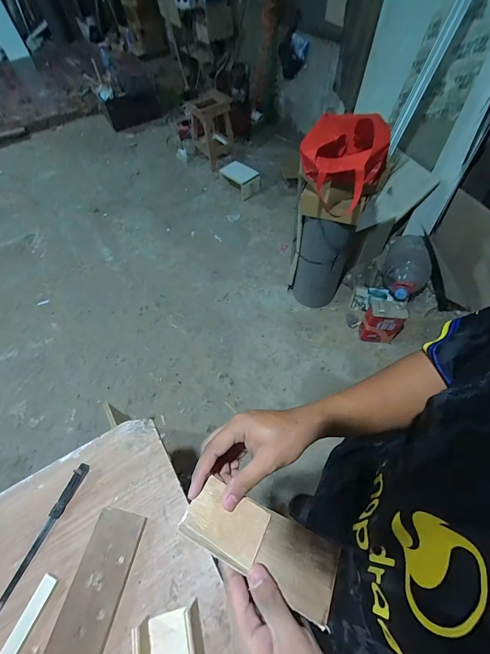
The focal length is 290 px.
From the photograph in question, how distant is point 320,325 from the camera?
1.71m

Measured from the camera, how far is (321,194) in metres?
1.13

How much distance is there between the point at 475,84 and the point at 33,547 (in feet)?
8.25

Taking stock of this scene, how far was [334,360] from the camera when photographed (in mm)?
1590

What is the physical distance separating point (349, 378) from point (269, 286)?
74.8 centimetres

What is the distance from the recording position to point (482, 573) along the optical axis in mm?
191

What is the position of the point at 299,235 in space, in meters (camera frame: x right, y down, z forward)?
(0.264, -0.441, 1.428)

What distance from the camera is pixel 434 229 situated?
1685 mm

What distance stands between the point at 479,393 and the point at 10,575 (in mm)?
835

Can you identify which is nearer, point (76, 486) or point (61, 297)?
point (76, 486)

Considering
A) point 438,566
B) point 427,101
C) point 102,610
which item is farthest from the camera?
point 427,101

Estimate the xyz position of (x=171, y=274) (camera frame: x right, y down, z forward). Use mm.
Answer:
(-481, -343, 1920)

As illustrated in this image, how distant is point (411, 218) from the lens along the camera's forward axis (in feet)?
5.75

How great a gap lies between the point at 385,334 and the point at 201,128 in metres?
2.13

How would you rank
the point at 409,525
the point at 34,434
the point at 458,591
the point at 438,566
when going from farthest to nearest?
the point at 34,434
the point at 409,525
the point at 438,566
the point at 458,591

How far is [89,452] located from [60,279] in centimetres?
163.7

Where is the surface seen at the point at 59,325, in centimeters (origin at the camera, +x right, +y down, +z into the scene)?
(-110.9, -0.8, 176.4)

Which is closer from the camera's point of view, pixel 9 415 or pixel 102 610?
pixel 102 610

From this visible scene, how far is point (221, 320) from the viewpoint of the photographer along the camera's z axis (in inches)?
67.00

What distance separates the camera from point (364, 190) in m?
1.10

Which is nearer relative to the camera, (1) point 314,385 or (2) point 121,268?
(1) point 314,385

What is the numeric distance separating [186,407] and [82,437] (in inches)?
21.50

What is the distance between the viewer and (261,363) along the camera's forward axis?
5.186 ft
